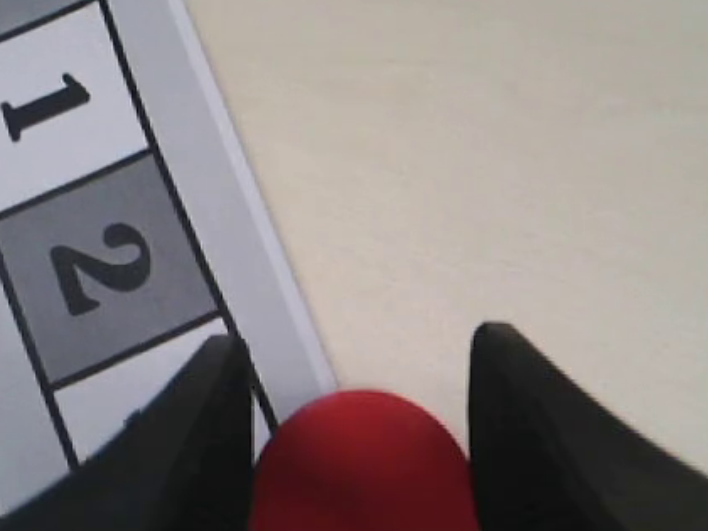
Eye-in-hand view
Determine the distance from the spot at (213, 7) to the spot at (663, 248). (Unit: mm) Reply in plain English.
=> The spot at (213, 7) and the spot at (663, 248) sit about 127 millimetres from each other.
If I'm looking through this camera, how far away is the spot at (707, 206) in mm? Reply in plain English.
=> Seen from the camera, the spot at (707, 206) lies at a depth of 196 millimetres.
How far is the spot at (595, 459) from where the picture was taken in mm? Reply in plain English.
=> From the lens, the spot at (595, 459) is about 81 millimetres away.
distance camera the spot at (663, 248)
(Unit: mm) Reply in plain English.
=> From the lens, the spot at (663, 248) is about 194 millimetres away.
Between the spot at (58, 520) and the spot at (609, 201), which is at greater depth? Reply in plain English.
=> Out of the spot at (58, 520) and the spot at (609, 201), the one further from the camera is the spot at (609, 201).
Can you tell if the spot at (450, 7) is more than 420 millimetres away from the camera? Reply YES or NO.
=> NO
